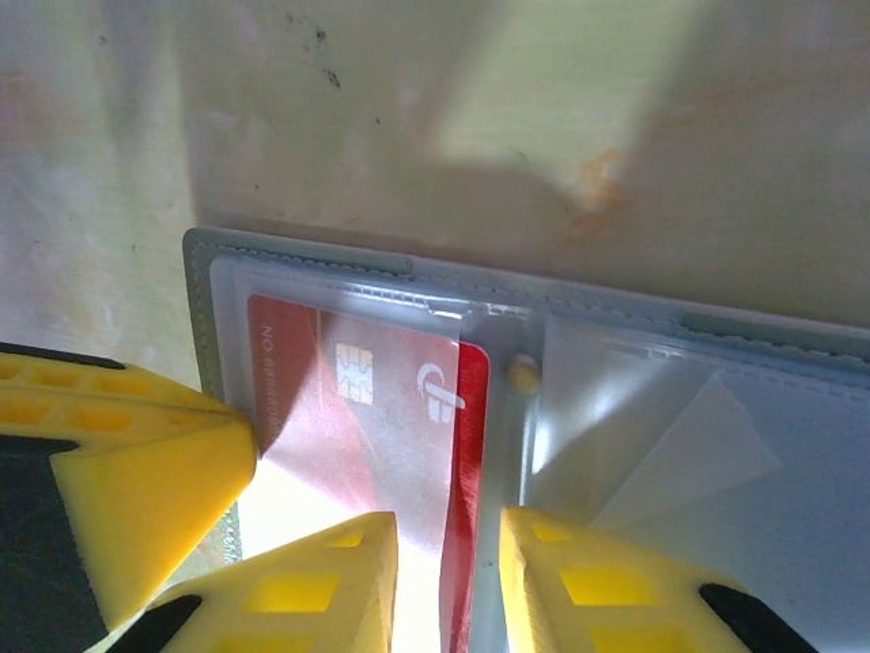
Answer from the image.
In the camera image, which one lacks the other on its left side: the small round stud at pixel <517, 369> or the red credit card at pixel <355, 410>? The red credit card.
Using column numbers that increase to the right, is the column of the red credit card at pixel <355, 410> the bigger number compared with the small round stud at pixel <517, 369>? No.
